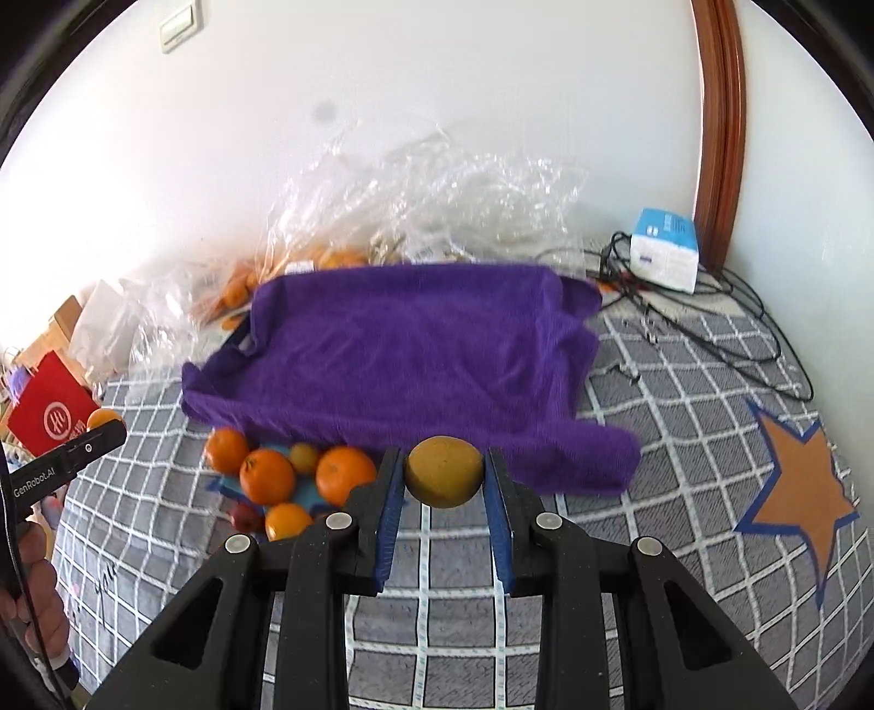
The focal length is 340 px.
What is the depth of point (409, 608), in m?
0.156
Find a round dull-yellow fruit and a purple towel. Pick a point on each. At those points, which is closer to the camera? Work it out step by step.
Round dull-yellow fruit: pixel (444, 467), depth ≈ 10.9 cm
Purple towel: pixel (387, 356), depth ≈ 29.8 cm
Comparison: 10.9 < 29.8
Closer: round dull-yellow fruit
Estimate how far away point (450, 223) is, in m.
0.384
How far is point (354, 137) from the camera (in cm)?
36.9
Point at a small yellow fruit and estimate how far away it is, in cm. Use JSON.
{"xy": [305, 457], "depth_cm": 21.8}
